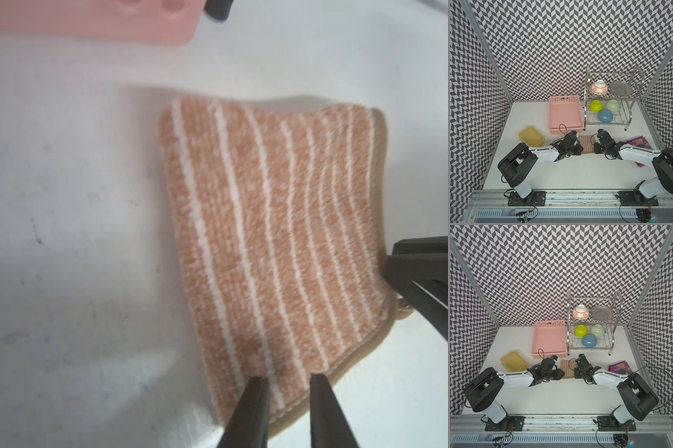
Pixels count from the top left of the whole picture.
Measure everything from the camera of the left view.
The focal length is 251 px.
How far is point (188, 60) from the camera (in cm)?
12.0
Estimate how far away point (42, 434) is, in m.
0.08
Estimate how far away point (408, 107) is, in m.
0.23
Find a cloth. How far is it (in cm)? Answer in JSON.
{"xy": [271, 233], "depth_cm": 11.4}
